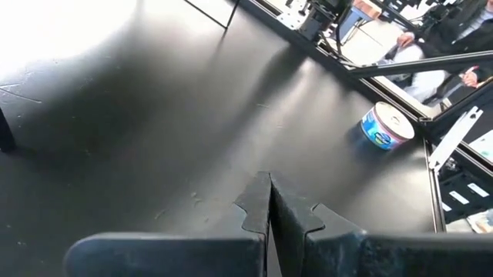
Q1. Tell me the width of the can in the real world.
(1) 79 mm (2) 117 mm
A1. 1

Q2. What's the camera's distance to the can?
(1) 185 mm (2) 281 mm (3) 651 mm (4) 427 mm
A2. 4

